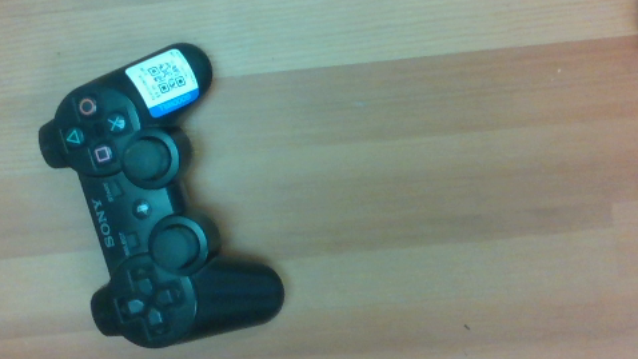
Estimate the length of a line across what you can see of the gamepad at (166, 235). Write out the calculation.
Physical span ≈ 13.6 cm
Edge pixels: (113, 73), (199, 336)
Apparent span = √((199 - 113)² + (336 - 73)²) = 277 px
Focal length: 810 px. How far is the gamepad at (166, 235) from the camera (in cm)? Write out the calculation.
Distance = focal length · physical span / apparent span = 810 · 13.6 / 277 = 39.8 cm
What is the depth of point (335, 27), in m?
0.43
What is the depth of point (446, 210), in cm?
42.7
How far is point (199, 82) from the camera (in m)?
0.41
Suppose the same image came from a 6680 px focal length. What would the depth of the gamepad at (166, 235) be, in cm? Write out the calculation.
Distance = focal length · physical span / apparent span = 6680 · 13.6 / 277 = 328.0 cm
